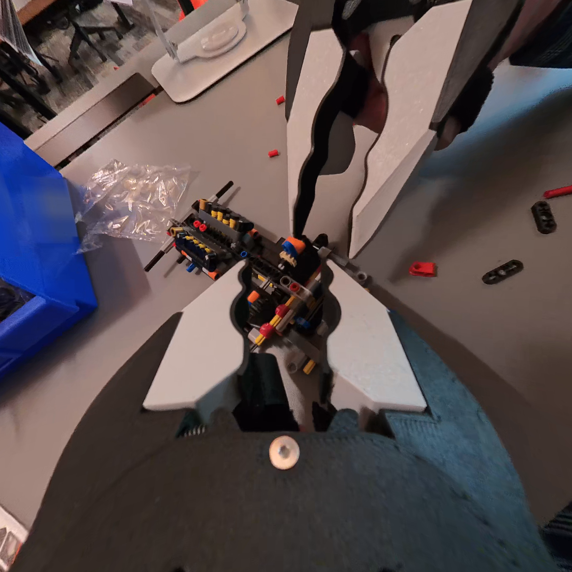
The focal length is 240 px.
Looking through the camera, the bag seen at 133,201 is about 28.2 centimeters away.
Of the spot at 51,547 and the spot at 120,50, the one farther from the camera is the spot at 120,50.
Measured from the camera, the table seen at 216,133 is 29.4 centimeters away.
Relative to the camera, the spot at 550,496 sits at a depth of 11.5 centimeters.
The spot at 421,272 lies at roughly 16.5 centimeters from the camera.
